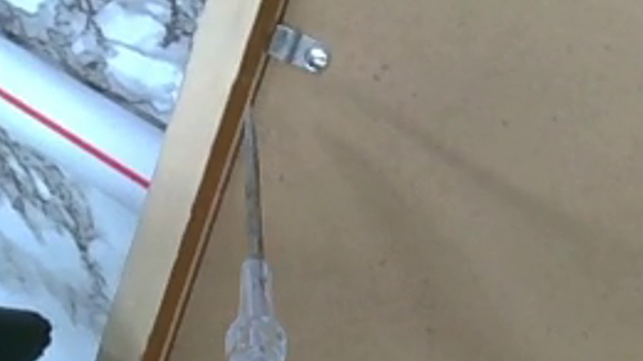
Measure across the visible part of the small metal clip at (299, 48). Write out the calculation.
Physical size ≈ 1.5 cm
Endpoints: (272, 38), (329, 60)
Apparent size = √((329 − 272)² + (60 − 38)²) = 61 px
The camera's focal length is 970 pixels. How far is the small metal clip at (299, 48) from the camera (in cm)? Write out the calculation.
Depth = focal length × physical size ÷ apparent size = 970 × 1.5 ÷ 61 = 23.9 cm
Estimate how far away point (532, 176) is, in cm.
20.8
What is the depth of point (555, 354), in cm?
21.0
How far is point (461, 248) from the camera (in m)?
0.22
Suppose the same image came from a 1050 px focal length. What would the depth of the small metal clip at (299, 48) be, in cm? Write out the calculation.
Depth = focal length × physical size ÷ apparent size = 1050 × 1.5 ÷ 61 = 25.8 cm
